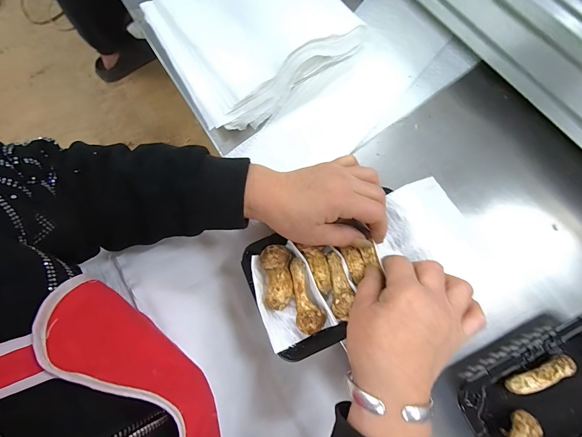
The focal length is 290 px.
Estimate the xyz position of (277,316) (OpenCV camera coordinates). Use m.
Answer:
(-0.014, 0.101, 0.301)

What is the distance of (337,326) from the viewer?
0.977 feet

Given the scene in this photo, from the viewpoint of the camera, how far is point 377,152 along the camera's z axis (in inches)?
15.26

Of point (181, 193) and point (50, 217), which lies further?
point (181, 193)

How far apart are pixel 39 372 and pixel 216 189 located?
0.642 ft

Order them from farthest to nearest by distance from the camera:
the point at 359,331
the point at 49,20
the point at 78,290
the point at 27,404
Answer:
the point at 49,20, the point at 359,331, the point at 78,290, the point at 27,404

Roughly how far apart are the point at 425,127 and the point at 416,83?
75 mm

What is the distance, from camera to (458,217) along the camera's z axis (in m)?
0.361

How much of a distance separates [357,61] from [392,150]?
0.150m

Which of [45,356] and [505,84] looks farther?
[505,84]

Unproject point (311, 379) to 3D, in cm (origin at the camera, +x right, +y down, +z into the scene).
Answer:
(2.5, 19.6, 35.7)

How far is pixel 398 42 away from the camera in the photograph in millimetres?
438

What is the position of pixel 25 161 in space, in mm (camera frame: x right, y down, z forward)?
(-214, -46, 237)

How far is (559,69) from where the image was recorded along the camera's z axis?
20.63 inches

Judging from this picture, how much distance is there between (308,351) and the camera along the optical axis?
0.955 feet

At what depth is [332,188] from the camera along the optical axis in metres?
0.270

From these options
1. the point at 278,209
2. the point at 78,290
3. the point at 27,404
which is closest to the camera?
the point at 27,404

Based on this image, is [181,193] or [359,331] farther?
[181,193]

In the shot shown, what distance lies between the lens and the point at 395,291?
0.745 feet

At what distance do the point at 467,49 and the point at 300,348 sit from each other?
478 millimetres

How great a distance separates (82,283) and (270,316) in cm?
16.4

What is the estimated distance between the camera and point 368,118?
0.400m

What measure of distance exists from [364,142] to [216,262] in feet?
0.813
